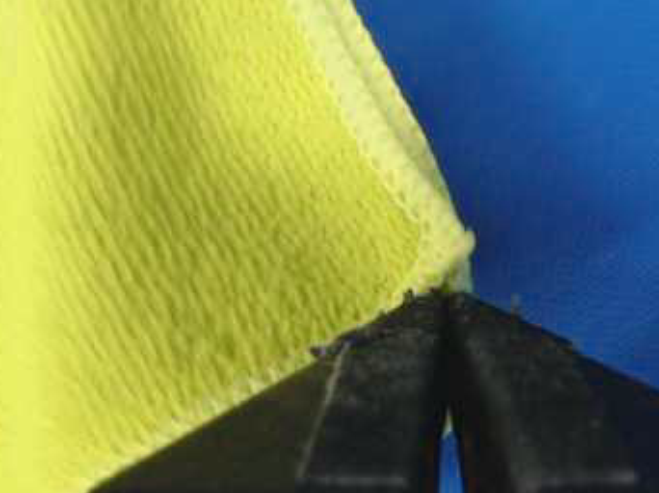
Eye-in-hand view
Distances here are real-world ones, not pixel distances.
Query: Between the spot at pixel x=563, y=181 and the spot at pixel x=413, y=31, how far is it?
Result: 3.5 cm.
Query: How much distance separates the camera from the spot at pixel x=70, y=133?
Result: 19.0 cm.
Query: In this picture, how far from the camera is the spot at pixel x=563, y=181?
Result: 19.9 cm.
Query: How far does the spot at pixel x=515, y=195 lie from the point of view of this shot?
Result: 20.0 cm.
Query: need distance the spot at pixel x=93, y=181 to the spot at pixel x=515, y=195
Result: 6.6 cm.
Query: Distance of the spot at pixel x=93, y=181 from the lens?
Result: 18.9 cm.
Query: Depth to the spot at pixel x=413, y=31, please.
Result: 20.5 cm.
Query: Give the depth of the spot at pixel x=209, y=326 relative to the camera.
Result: 18.7 cm.
